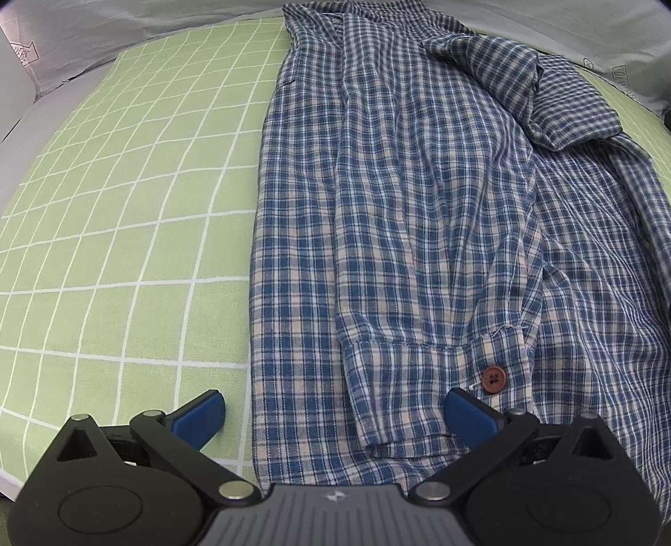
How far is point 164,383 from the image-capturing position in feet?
0.49

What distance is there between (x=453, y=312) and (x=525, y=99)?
7.68 inches

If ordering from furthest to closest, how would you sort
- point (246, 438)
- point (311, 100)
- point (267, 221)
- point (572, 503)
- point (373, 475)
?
1. point (311, 100)
2. point (267, 221)
3. point (246, 438)
4. point (373, 475)
5. point (572, 503)

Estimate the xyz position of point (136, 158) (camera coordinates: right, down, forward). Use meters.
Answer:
(-0.172, -0.106, 0.243)

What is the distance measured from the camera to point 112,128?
277 mm

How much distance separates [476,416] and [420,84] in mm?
253

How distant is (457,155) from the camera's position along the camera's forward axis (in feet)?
0.64

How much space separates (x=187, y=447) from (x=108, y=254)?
7.08 inches

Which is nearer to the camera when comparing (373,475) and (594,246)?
(373,475)

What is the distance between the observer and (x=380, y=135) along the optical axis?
20.8cm

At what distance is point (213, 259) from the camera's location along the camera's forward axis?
0.19m

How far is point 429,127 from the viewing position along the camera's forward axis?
0.706ft

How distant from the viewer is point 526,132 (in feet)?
0.76

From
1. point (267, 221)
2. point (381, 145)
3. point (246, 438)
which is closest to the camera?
point (246, 438)

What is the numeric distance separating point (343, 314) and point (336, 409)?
0.04m

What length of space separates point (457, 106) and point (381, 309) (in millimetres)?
181

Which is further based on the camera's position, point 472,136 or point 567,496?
point 472,136

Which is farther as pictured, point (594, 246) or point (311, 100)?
point (311, 100)

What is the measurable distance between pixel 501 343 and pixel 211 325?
0.482 feet

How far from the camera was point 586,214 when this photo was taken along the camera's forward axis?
21.1 centimetres

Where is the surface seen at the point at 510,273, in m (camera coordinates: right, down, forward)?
(0.090, -0.002, 0.155)

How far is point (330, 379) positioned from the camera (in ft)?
0.46

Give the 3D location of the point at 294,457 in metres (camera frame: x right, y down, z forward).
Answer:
(-0.017, 0.075, 0.121)
